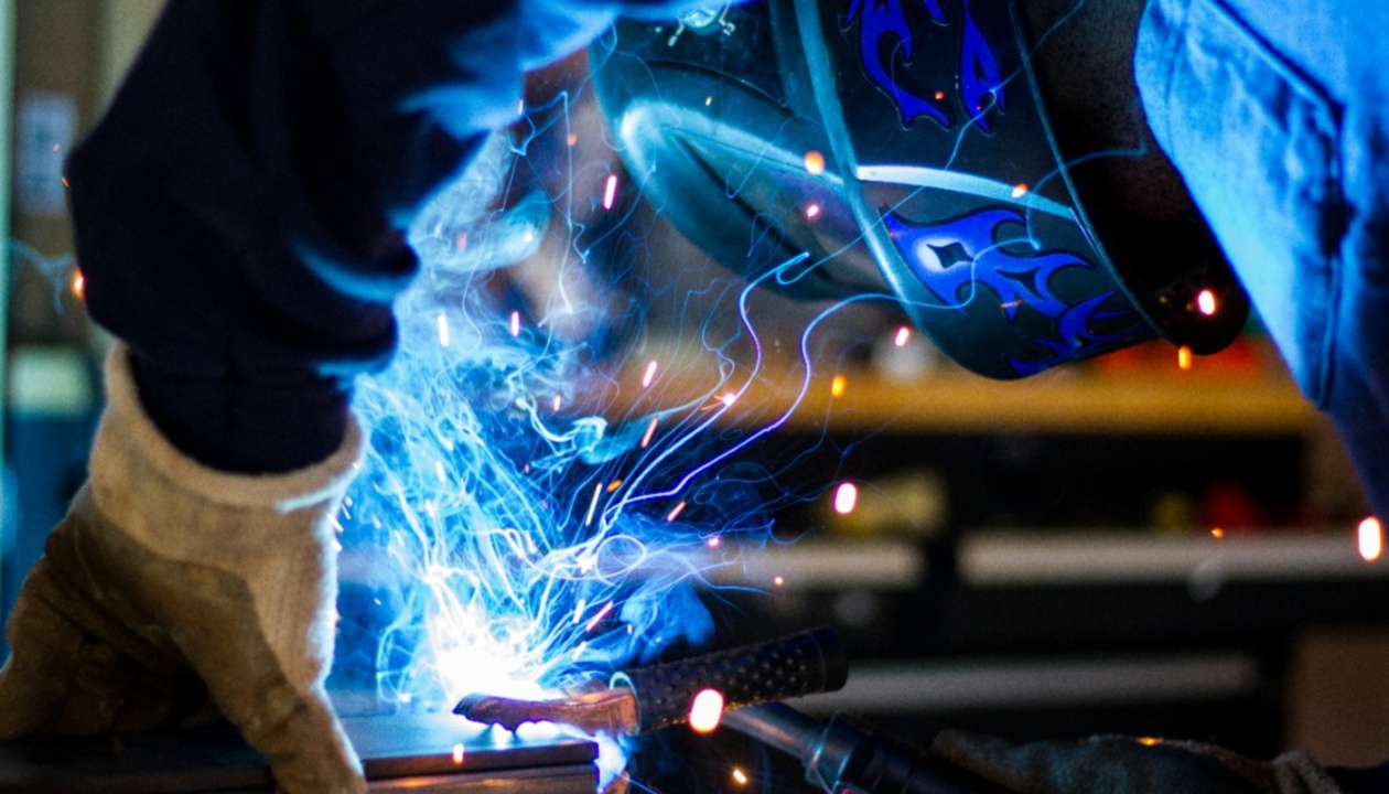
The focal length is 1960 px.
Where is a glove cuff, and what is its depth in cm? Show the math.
Pixel: (192, 474)
Edges: (97, 432), (342, 491)
Apparent span = sqrt((342 - 97)**2 + (491 - 432)**2) = 252 px
Actual span ~ 13.0 cm
Depth = focal length * actual span / apparent span = 1960 * 13.0 / 252 = 101.1 cm
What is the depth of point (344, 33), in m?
0.950
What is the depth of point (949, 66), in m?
1.173
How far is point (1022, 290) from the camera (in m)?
1.235
